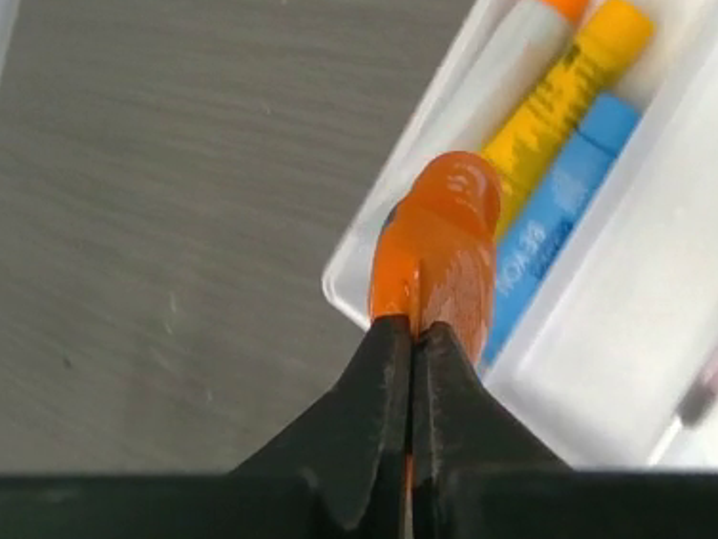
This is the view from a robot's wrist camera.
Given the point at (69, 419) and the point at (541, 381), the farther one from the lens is the point at (69, 419).
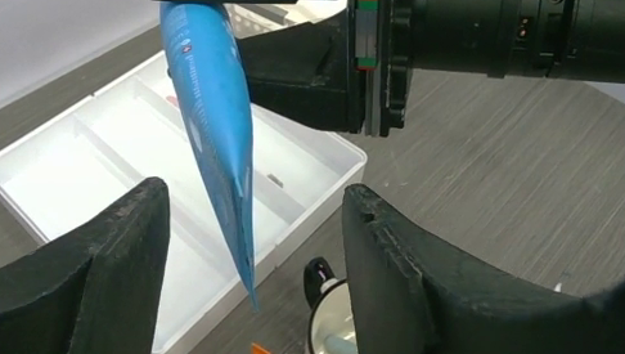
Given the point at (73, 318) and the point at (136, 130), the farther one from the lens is the point at (136, 130).
